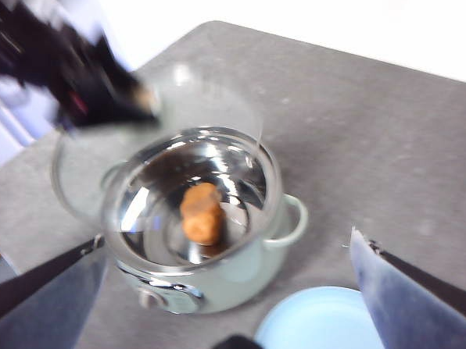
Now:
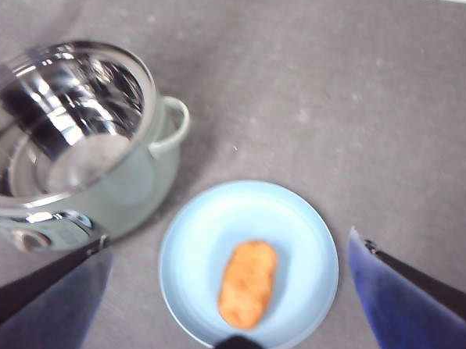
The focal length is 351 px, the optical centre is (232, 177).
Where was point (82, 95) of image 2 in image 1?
[217, 170]
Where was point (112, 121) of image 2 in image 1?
[236, 196]
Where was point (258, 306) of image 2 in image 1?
out of view
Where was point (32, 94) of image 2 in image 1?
[176, 163]
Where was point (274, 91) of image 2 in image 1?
[396, 194]
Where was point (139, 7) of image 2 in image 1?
[276, 87]
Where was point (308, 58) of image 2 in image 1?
[440, 164]
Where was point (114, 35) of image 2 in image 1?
[250, 111]
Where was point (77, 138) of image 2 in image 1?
hidden
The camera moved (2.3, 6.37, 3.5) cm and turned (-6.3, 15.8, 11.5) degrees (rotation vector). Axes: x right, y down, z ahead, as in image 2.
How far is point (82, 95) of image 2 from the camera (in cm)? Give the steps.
Same point in image 1: (217, 170)
Lens distortion: small
With the camera's turn undone = (217, 170) rotated by (6.3, -15.8, -11.5) degrees = (111, 143)
Shift in y = 143 - 95 = 48 px
Pixels from centre = 143 - 177 = -34 px
Depth = (focal length * move down - pixels from centre * move ahead) / shift = (351 * 6.37 - (-34) * 3.5) / 48 = (2235.87 - (-119)) / 48 = 2354.87 / 48 = 49.1 cm
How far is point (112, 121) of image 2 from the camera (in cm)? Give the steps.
Same point in image 1: (236, 196)
Lens distortion: small
With the camera's turn undone = (236, 196) rotated by (6.3, -15.8, -11.5) degrees = (138, 166)
Shift in y = 166 - 121 = 45 px
Pixels from centre = 166 - 177 = -11 px
Depth = (focal length * move down - pixels from centre * move ahead) / shift = (351 * 6.37 - (-11) * 3.5) / 45 = (2235.87 - (-38.5)) / 45 = 2274.37 / 45 = 50.5 cm
